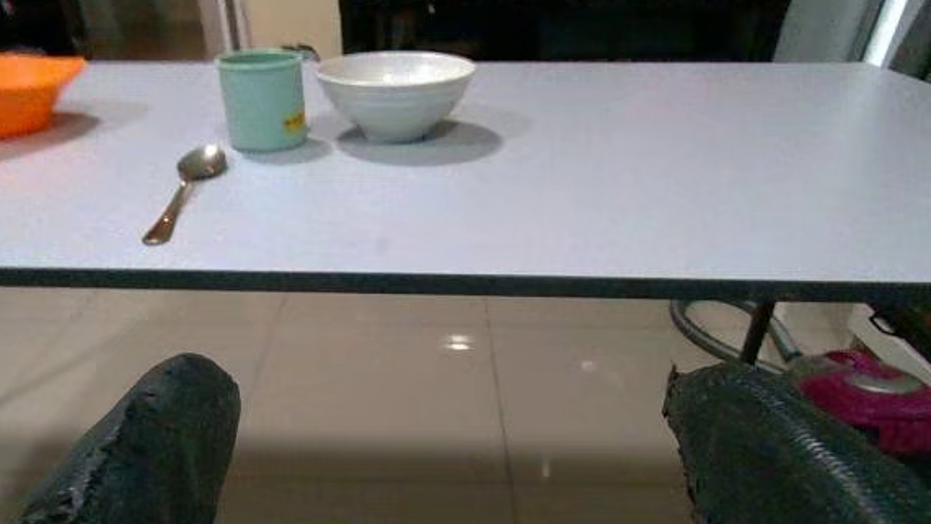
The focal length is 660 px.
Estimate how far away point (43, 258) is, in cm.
42.6
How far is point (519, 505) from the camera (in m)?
1.08
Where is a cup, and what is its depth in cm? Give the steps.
Position in the image: (263, 88)
Edge pixels: (258, 49), (265, 151)
Span in pixels = sqrt((265 - 258)^2 + (151 - 49)^2) = 102 px
True span ≈ 9.1 cm
Depth = focal length * true span / span in pixels = 660 * 9.1 / 102 = 58.9 cm
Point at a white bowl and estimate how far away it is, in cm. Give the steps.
Position in the image: (393, 108)
Edge pixels: (328, 97), (460, 97)
Span in pixels = 460 - 328 = 132 px
True span ≈ 11.4 cm
Depth = focal length * true span / span in pixels = 660 * 11.4 / 132 = 57.0 cm
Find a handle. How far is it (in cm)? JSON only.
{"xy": [157, 235], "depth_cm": 44.5}
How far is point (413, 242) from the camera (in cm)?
43.2
